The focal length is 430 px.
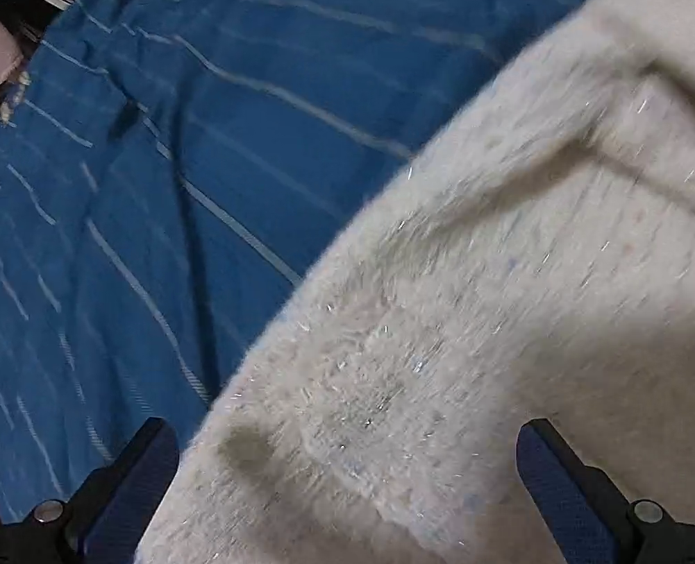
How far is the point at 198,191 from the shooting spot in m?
0.19

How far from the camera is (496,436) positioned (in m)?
0.12

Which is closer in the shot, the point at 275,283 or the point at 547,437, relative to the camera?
the point at 547,437

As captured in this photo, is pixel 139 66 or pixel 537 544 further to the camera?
pixel 139 66

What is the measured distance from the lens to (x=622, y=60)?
0.12 metres

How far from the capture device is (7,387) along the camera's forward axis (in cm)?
20.3

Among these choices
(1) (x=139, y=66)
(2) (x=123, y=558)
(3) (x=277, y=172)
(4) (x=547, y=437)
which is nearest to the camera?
(2) (x=123, y=558)

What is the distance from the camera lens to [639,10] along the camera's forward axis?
0.12 meters

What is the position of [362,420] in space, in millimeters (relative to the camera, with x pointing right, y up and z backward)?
(5, -43, -127)

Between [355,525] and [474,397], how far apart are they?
0.06m

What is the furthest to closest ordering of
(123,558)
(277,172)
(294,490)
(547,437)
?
(277,172)
(294,490)
(547,437)
(123,558)

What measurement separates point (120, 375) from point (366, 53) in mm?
191

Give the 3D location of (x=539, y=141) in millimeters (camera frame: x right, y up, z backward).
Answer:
(62, 46, -123)

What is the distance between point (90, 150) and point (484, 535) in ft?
1.02

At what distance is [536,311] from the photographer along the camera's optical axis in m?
0.12

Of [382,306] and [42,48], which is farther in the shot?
[42,48]

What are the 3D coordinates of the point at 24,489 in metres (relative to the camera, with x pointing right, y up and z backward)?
(-0.196, -0.123, -0.178)

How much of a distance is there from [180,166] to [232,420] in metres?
0.14

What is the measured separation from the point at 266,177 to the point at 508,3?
14.8 cm

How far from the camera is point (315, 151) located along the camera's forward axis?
0.17m

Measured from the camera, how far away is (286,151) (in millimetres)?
179

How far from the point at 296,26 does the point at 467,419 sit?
0.22m

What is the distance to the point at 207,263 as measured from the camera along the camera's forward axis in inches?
6.82
